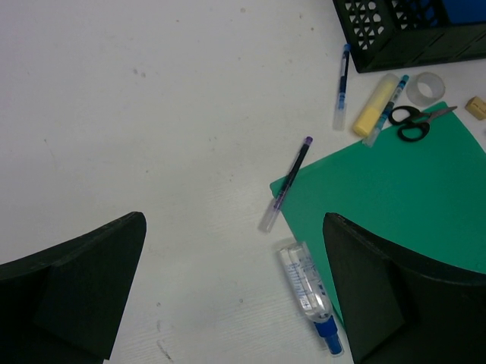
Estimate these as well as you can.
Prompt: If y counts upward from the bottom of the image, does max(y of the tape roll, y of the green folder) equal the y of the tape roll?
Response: yes

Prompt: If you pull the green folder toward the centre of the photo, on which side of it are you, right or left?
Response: left

